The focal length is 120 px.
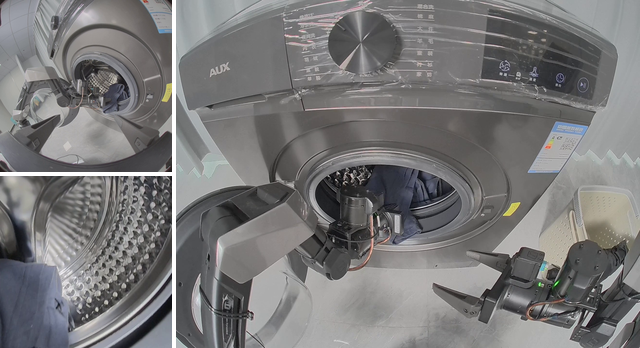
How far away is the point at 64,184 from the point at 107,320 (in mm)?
244

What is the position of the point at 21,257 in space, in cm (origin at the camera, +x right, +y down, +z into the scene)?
(-13.5, -1.4, 22.5)

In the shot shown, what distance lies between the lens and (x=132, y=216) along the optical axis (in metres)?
0.261

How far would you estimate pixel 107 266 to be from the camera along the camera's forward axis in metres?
0.284

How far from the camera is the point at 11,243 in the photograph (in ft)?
0.661

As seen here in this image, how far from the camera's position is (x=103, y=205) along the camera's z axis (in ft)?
0.996

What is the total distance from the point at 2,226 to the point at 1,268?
0.131 m

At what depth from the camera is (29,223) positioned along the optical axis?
8.14 inches

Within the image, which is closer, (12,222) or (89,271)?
(12,222)

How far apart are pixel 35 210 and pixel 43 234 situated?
5.1cm

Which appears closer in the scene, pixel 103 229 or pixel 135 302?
pixel 135 302

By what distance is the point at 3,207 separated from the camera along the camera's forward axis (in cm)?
16.6

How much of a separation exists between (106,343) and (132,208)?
0.261m

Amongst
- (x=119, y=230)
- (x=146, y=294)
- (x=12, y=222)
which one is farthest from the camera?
(x=119, y=230)

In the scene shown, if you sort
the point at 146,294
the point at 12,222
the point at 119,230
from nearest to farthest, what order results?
the point at 146,294 < the point at 12,222 < the point at 119,230

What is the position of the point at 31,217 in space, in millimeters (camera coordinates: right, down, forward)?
(-97, -90, 203)

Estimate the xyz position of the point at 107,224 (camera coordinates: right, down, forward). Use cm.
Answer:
(5.8, -9.6, 31.2)

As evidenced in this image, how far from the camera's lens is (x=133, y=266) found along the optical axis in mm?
247

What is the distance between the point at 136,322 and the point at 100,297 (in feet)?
0.444

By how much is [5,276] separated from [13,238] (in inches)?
5.47

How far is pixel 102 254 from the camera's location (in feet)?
1.003

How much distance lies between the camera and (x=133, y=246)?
257 millimetres

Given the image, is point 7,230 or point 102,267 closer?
point 7,230
